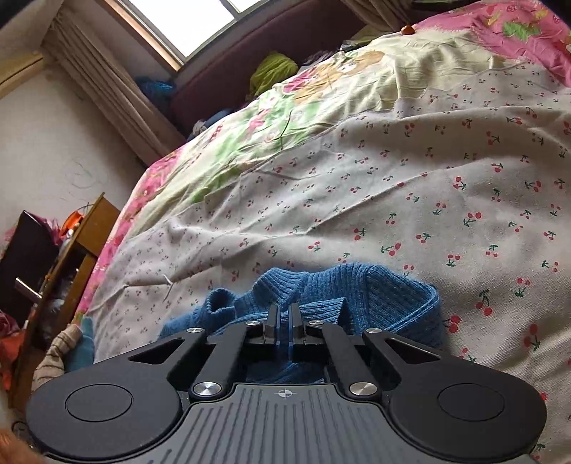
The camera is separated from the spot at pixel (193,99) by 182.9 cm.
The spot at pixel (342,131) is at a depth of 36.2 cm.
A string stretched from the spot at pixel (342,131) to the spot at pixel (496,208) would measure 25.6 cm.
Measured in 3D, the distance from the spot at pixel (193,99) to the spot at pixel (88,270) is 151.8 cm.
